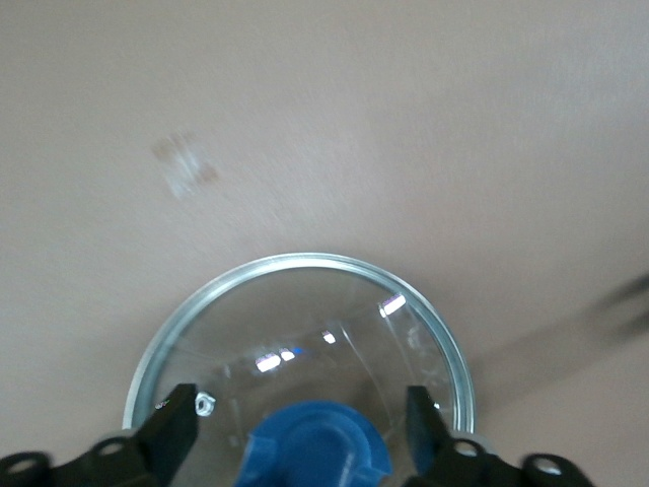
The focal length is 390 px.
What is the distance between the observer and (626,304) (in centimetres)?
22.1

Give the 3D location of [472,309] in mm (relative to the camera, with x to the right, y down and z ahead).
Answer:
(77, 33, 210)

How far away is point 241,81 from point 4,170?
0.120m

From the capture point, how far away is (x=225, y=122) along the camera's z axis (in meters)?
0.197

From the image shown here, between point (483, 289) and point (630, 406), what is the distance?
0.359ft

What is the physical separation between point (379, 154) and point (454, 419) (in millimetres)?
145

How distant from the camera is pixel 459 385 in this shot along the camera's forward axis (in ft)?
0.679

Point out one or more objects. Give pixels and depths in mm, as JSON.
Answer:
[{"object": "lid", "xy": [303, 351], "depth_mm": 199}]

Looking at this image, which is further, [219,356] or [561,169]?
[561,169]

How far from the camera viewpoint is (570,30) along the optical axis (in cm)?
22.2

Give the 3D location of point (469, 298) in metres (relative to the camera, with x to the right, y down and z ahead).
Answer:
(0.076, 0.027, 0.210)

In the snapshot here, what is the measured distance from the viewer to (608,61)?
0.224m

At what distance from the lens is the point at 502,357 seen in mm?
212

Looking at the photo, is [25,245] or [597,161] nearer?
[25,245]

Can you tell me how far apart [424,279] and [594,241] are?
103 millimetres

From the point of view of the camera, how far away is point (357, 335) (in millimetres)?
202

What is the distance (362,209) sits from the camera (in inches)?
8.04
